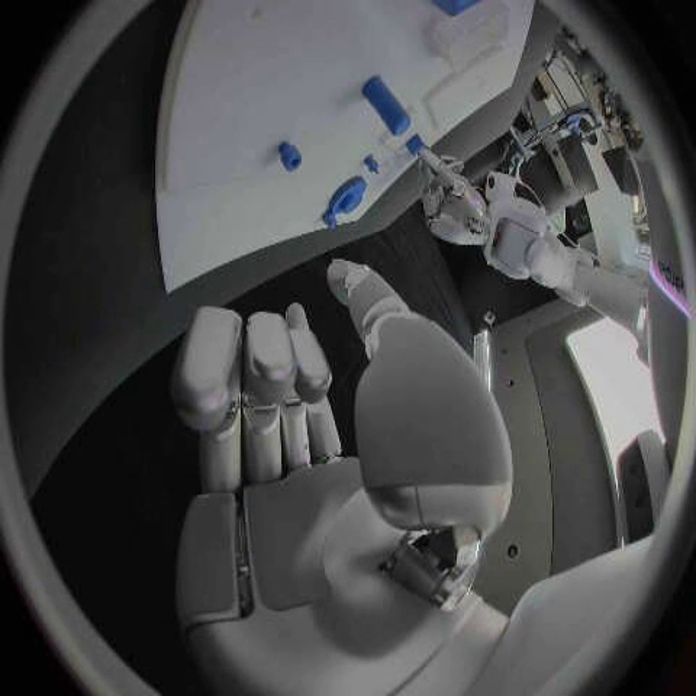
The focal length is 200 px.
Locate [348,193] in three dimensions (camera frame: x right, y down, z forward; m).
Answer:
(0.007, -0.164, 0.230)

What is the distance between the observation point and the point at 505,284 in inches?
81.41

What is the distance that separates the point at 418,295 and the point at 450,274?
4.369 ft

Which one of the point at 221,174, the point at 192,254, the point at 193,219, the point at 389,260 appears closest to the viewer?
the point at 221,174

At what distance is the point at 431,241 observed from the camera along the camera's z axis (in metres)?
2.288

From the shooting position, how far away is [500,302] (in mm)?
2169

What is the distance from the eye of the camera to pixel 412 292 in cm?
150.3

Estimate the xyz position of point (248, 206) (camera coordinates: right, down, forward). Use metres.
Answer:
(-0.084, -0.099, 0.143)

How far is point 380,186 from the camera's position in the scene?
31.3 centimetres

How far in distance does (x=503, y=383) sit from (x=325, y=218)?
2247 mm

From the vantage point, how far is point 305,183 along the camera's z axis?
0.172 metres

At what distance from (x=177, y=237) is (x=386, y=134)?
0.225m

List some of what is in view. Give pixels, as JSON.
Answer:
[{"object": "board", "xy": [247, 131]}]

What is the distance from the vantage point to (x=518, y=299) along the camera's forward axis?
79.18 inches

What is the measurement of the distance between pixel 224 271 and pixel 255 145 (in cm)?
16.2

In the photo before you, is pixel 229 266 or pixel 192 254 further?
pixel 229 266

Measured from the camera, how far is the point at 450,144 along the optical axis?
0.301 metres

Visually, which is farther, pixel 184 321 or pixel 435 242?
pixel 435 242
